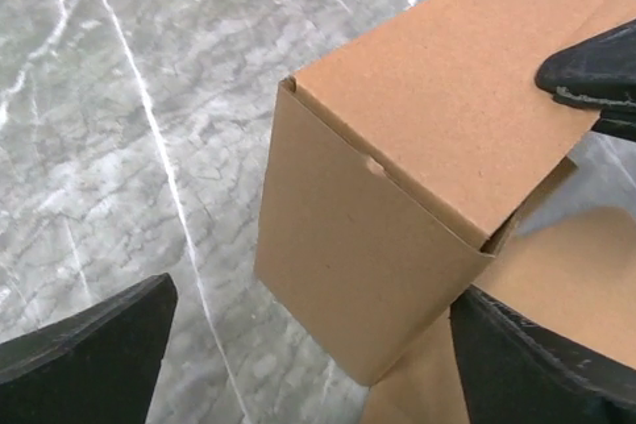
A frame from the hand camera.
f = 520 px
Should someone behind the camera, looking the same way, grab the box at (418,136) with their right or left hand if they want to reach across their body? Left.
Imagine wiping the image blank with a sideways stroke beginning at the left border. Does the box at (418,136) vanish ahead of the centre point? No.
